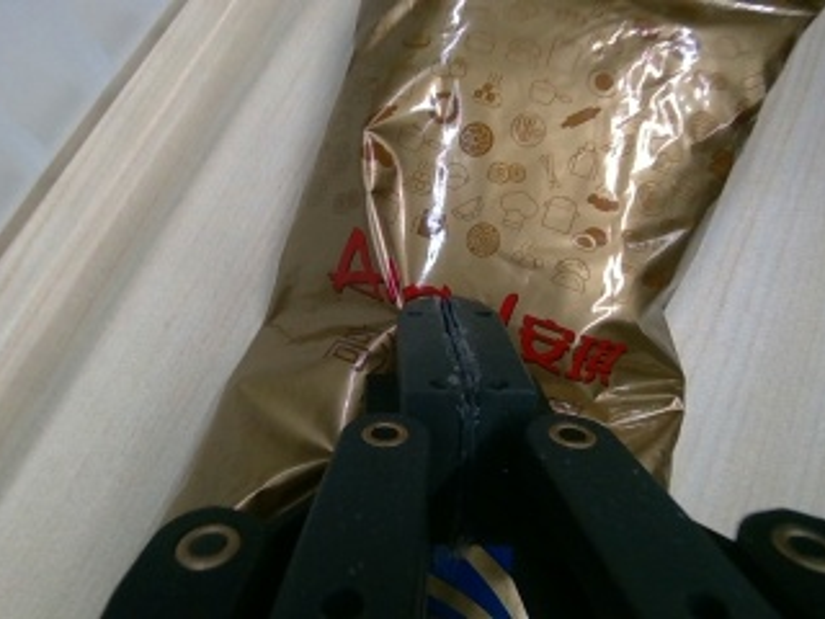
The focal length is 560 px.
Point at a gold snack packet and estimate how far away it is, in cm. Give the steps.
Pixel: (540, 122)
Endpoints: (304, 193), (662, 310)
Size in the image = √((662 - 304)² + (310 - 193)²) = 377 px
Real size ≈ 6.6 cm
Depth = focal length × real size / size in the image = 560 × 6.6 / 377 = 9.8 cm
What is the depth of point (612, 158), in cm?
9.5
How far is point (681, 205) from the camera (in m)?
0.10
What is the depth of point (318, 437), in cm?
8.5
